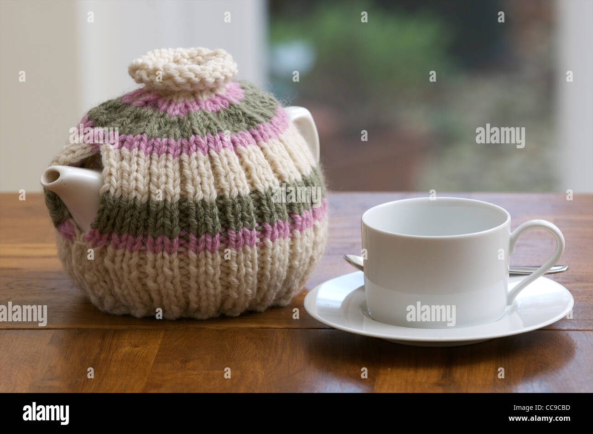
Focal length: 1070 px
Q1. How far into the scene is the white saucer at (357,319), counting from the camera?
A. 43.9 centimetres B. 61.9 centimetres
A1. B.

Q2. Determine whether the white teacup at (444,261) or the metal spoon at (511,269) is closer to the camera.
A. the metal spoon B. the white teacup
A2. B.

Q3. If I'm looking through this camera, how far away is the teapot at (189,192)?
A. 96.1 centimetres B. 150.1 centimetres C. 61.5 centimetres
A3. C.

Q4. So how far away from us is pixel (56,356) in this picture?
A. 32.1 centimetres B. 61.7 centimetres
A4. B.

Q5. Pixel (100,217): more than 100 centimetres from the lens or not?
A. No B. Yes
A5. A.

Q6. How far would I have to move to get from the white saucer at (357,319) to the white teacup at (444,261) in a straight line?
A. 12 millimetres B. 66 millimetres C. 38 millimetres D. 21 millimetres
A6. B.

